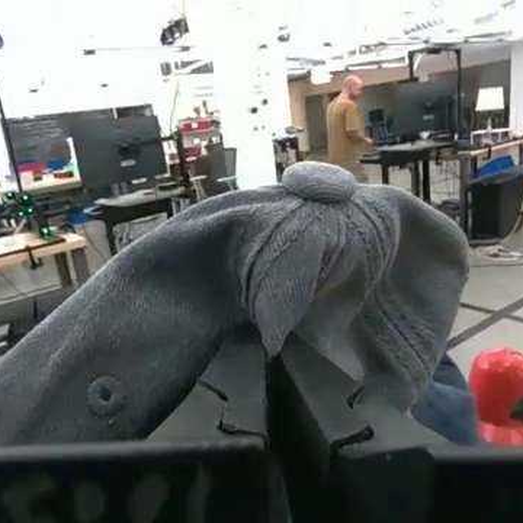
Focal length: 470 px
Operator: How big is the top button at (320, 182) along its longest side in millimeters? A rough figure will do.
Robot: It's 18 millimetres long.
Operator: I need the actual distance from the soft grey cloth cap at (320, 256) to the top button at (320, 182), not the on-screen one. Use millimeters. A rough figure will do.
Robot: Best guess: 19 millimetres.
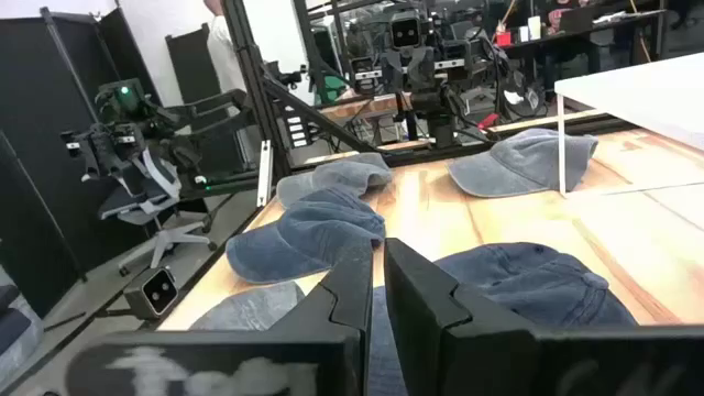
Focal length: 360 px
Operator: How big is the blue-grey hat at (289, 249) along its longest side in millimeters? A rough figure will do.
Robot: It's 206 millimetres long.
